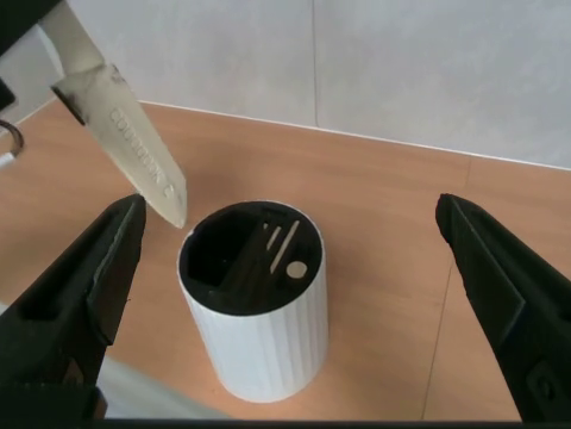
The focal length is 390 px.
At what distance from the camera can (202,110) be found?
0.937m

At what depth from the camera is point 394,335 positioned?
0.532 metres

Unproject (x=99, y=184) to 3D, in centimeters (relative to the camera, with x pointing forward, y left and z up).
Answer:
(84.1, 41.6, 6.8)

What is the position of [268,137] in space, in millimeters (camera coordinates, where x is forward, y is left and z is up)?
(866, 40, 171)

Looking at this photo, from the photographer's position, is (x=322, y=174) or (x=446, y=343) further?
(x=322, y=174)

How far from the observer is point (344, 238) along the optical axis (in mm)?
659

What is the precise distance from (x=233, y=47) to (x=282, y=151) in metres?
0.235

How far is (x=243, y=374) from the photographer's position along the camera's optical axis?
1.372 feet

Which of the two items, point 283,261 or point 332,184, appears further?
point 332,184

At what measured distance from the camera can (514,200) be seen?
66.3cm

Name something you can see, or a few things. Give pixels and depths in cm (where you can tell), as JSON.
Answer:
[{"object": "white holder", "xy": [255, 340], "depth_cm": 36.4}, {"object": "knife", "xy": [129, 145]}]

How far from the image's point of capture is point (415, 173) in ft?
2.466

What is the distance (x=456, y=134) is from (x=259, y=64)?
15.68 inches

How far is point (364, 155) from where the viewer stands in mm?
800

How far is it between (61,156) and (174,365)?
68.6 cm

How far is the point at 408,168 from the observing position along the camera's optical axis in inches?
29.98

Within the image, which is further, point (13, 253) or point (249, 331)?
point (13, 253)

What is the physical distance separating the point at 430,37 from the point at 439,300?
0.408 metres
